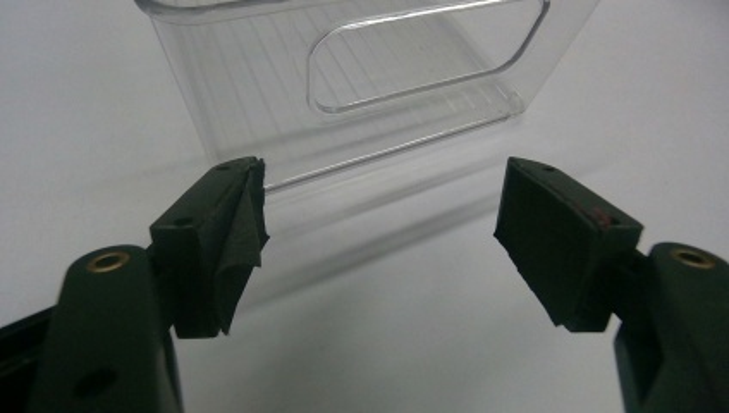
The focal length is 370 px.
Where along the depth axis is the surface at x=408, y=372, counting from the camera in millimeters? Roughly is fine. Just the number.
127

Where along the depth axis is the surface at x=122, y=95, counting from the camera in millimeters? Roughly is fine. Just the number.
167

Where along the depth axis is the surface at x=238, y=367, counting from the camera in millimeters? Roughly is fine. Just the number.
121

Where along the depth axis is the surface at x=62, y=229, counting from the camera in millimeters? Roughly is fine. Just the number.
134

Where along the depth axis is the surface at x=365, y=346, counting from the camera in millimeters? Roughly is fine. Just the number.
129

Where along the depth axis is the surface at x=606, y=36, counting from the camera in millimeters? Roughly is fine. Just the number.
239

